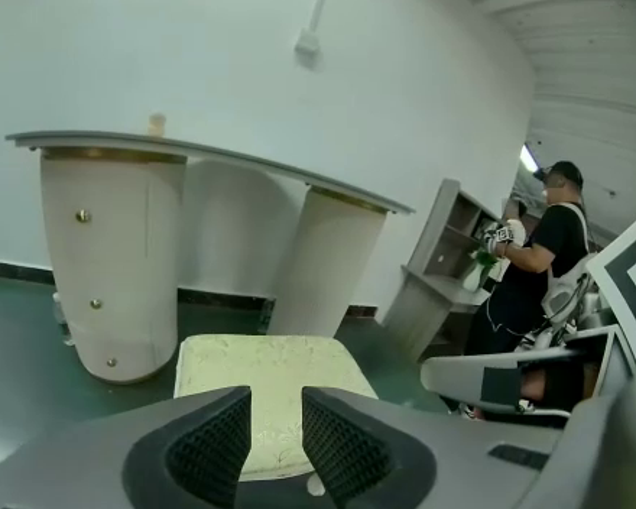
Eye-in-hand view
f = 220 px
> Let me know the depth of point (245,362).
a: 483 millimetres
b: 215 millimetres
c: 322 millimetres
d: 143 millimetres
c
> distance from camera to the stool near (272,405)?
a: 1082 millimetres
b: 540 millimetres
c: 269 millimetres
c
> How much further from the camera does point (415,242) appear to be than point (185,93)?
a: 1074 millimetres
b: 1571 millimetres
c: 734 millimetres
c
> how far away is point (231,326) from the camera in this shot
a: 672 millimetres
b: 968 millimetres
b
